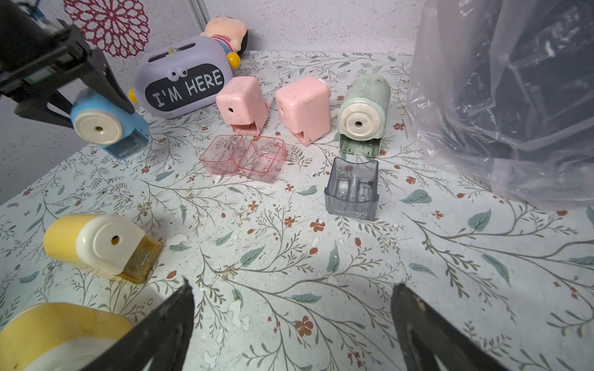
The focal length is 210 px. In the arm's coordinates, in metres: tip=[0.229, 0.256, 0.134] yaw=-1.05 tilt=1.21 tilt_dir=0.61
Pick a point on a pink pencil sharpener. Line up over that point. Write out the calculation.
Pink pencil sharpener: at (302, 99)
Where the gripper would land: (325, 340)
Error right in the image ≈ -0.001 m
Error up in the image ≈ 0.237 m
Image right, in the arm's axes = (cos(yaw), sin(yaw)) = (cos(-1.05), sin(-1.05)) = (0.498, -0.867)
Image up, in the arm's axes = (-sin(yaw), cos(yaw)) = (0.867, 0.498)
Move = error right · image right + error up · image up = -0.001 · (0.498, -0.867) + 0.237 · (0.867, 0.498) = (0.205, 0.119) m
Target = tip + move = (0.229, 0.256) + (0.205, 0.119) = (0.434, 0.375) m
Distance to move = √(0.205² + 0.119²) = 0.237 m
Lined up before the move (within 0.02 m)? 0.237 ≥ 0.02, so no
